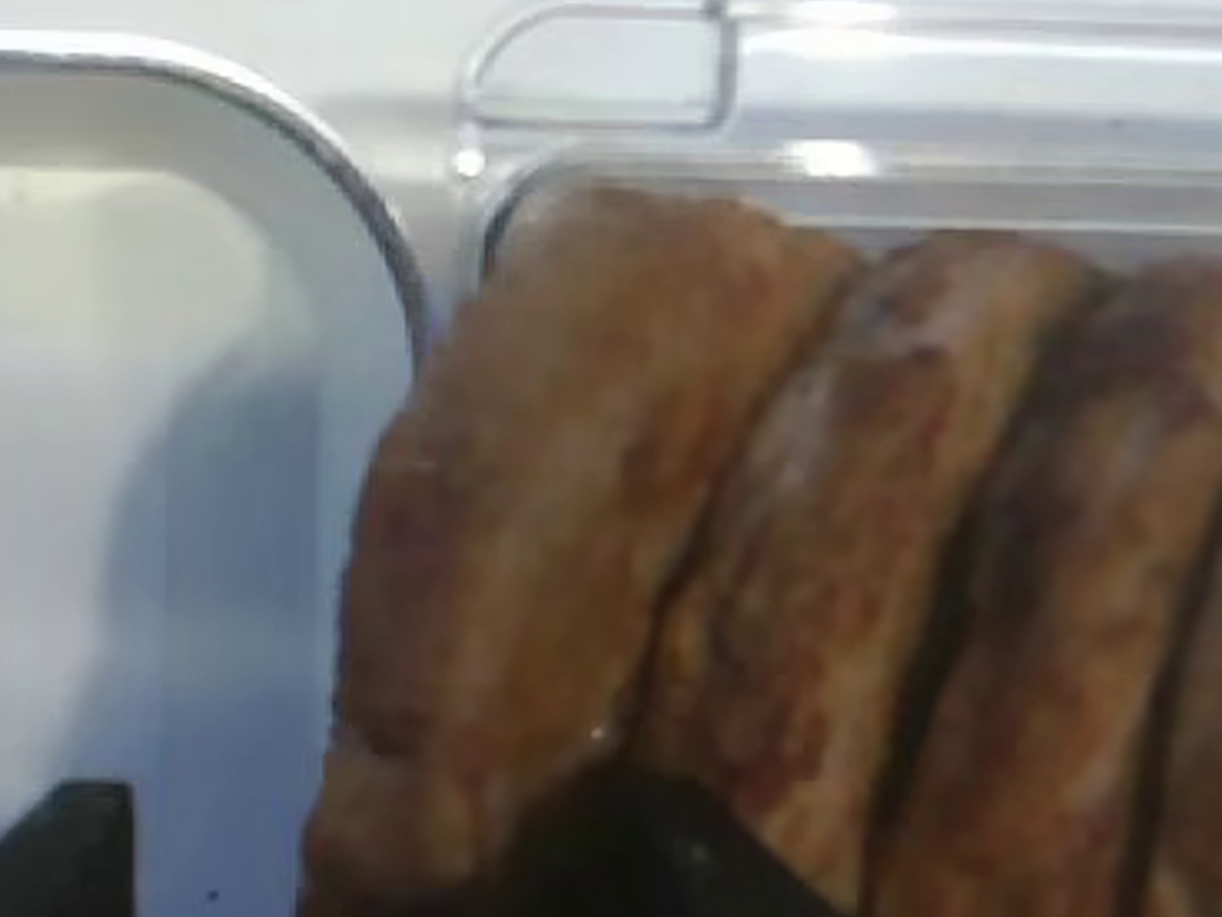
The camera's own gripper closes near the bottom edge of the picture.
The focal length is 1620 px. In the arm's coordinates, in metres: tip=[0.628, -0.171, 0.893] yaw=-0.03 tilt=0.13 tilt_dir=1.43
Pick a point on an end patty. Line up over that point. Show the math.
End patty: at (529, 689)
Spot straight below the gripper: (381, 903)
Gap right in the image ≈ 0.010 m
Gap up in the image ≈ 0.019 m
Image right, in the arm's axes = (cos(yaw), sin(yaw)) = (cos(-0.03), sin(-0.03)) = (1.000, -0.030)
Image up, in the arm's axes = (-sin(yaw), cos(yaw)) = (0.030, 1.000)
Move = gap right * image right + gap up * image up = 0.010 * (1.000, -0.030) + 0.019 * (0.030, 1.000) = (0.011, 0.019) m
Target = tip + move = (0.628, -0.171) + (0.011, 0.019) = (0.639, -0.152) m
Distance to move = sqrt(0.011^2 + 0.019^2) = 0.022 m
Lined up before the move (within 0.02 m)? 0.022 >= 0.02, so no
